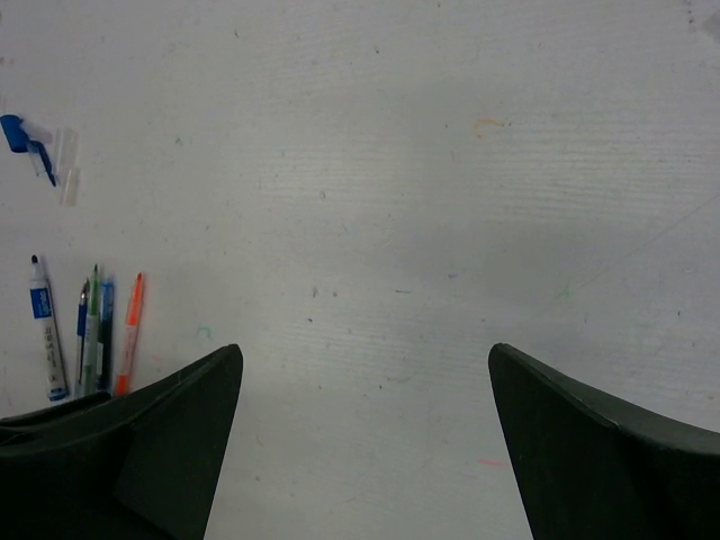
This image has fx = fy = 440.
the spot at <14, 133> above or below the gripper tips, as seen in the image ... Above.
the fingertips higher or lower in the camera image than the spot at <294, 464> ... Higher.
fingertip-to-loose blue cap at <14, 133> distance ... 423 mm.
